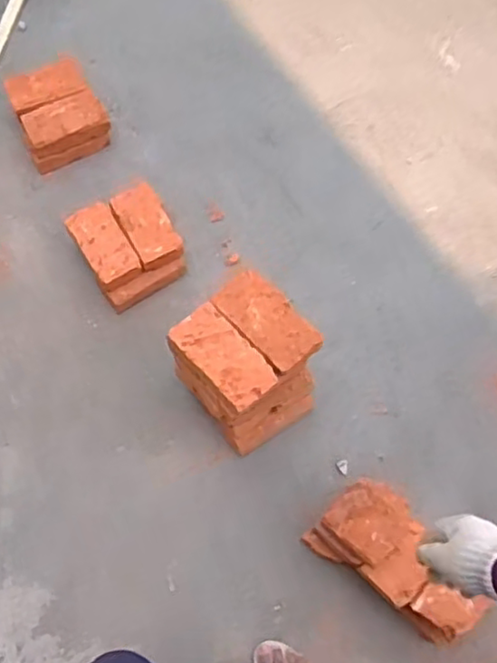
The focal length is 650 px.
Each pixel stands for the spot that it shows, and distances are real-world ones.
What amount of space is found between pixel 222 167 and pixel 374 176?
37.6 cm

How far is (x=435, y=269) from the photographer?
5.403 feet

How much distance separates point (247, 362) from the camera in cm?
117.1

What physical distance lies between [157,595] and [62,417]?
0.438 meters

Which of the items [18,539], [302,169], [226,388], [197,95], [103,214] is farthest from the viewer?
[197,95]

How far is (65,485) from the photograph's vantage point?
1362 millimetres

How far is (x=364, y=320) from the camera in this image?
5.169ft

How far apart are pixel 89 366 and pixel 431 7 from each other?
1.356 meters

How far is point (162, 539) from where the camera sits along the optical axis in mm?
1329

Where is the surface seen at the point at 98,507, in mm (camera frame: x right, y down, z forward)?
(-326, 384, 1350)

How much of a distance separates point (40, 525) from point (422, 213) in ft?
3.864

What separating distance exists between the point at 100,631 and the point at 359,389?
76.9cm

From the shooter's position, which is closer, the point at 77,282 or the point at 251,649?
the point at 251,649

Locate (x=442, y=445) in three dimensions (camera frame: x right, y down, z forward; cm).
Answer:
(42.0, 25.9, 147.5)

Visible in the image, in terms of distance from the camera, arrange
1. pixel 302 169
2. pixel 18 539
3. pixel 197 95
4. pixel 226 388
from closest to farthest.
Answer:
pixel 226 388
pixel 18 539
pixel 302 169
pixel 197 95

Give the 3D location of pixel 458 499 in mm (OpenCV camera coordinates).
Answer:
(447, 371, 1437)

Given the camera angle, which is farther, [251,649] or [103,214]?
[103,214]

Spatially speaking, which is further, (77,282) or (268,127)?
(268,127)

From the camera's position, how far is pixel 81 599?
4.189 ft

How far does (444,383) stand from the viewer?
1.537 m

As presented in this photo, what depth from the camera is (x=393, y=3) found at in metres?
1.930

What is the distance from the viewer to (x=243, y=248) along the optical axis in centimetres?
161.8

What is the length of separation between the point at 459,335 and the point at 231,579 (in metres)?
0.765
